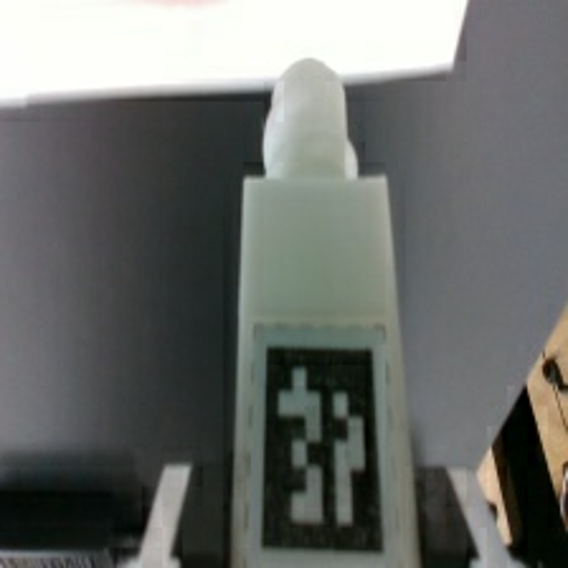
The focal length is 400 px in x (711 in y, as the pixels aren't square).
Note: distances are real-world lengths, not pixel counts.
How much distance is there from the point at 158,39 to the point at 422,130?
139 mm

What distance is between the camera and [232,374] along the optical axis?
315mm

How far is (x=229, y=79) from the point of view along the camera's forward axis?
6.35 inches

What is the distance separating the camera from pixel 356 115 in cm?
21.1

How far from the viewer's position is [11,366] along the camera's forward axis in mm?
292

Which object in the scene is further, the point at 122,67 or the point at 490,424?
the point at 490,424

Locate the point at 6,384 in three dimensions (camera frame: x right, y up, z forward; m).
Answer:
(-0.212, -0.044, 0.302)

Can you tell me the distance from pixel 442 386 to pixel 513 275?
86 mm

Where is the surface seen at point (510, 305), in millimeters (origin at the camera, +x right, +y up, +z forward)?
(164, -11, 297)

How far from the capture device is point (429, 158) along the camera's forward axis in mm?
228

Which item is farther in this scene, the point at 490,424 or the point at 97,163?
the point at 490,424

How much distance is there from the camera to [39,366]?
29.4cm

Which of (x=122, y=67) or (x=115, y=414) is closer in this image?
(x=122, y=67)

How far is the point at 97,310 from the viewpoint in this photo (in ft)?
0.89

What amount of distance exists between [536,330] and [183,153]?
0.905 feet

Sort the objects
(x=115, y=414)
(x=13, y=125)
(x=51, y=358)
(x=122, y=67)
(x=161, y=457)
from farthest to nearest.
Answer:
1. (x=161, y=457)
2. (x=115, y=414)
3. (x=51, y=358)
4. (x=13, y=125)
5. (x=122, y=67)

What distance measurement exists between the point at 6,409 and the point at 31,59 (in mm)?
232

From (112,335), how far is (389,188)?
0.20m

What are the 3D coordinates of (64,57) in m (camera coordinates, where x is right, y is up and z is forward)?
(-0.085, 0.048, 0.154)

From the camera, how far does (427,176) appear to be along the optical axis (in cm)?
23.4

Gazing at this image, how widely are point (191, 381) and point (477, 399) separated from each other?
24.9 cm

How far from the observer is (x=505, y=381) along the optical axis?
13.62 inches

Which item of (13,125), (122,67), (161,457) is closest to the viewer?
(122,67)
